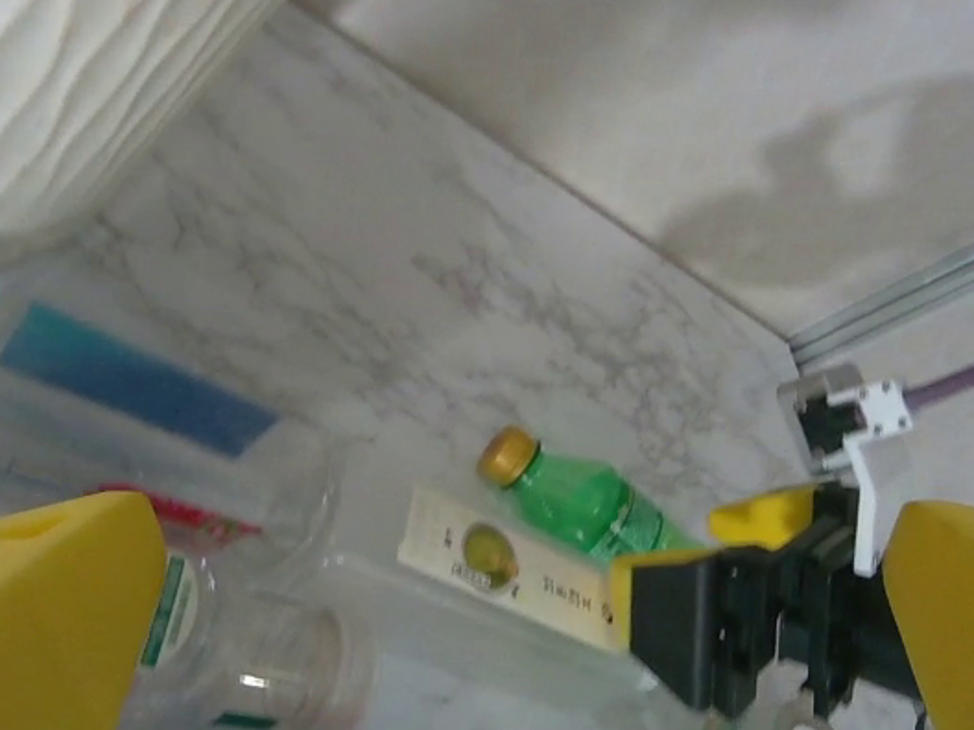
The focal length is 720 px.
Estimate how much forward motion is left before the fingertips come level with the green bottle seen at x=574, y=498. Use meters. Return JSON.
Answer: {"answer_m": 0.205}
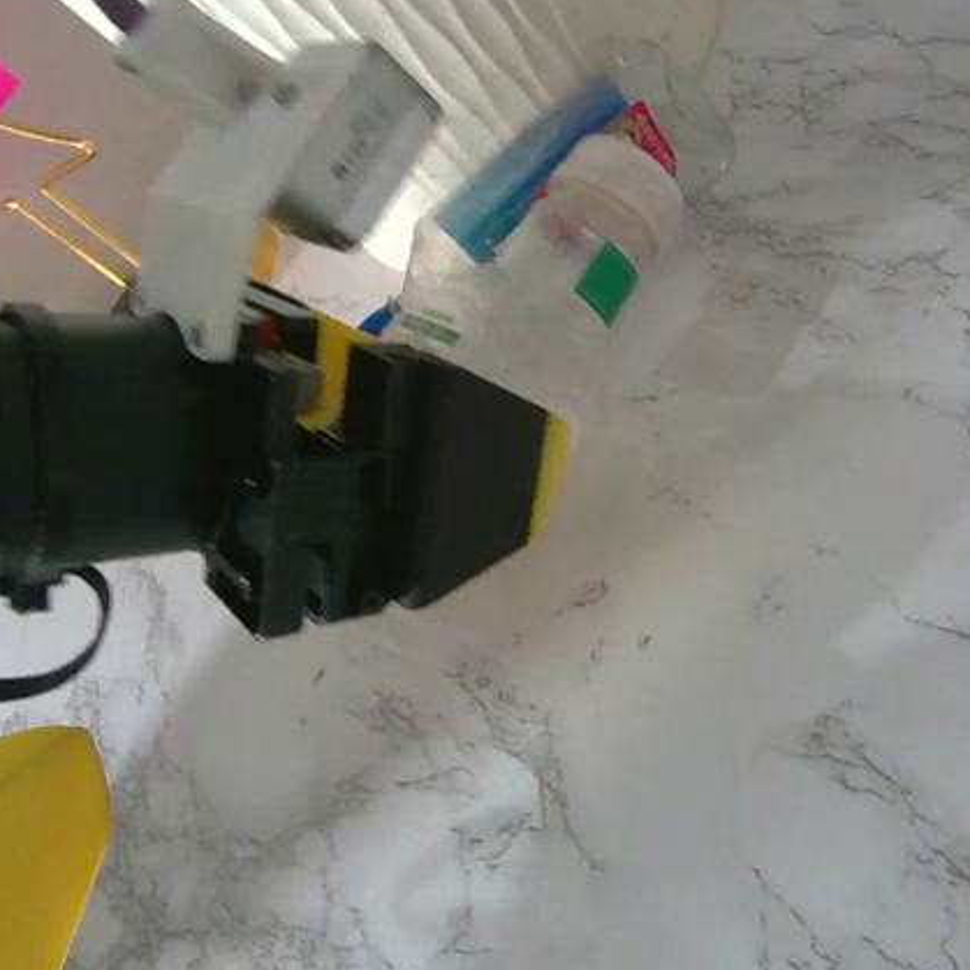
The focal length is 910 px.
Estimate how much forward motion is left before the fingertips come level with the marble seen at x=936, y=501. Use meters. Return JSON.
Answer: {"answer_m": 0.134}
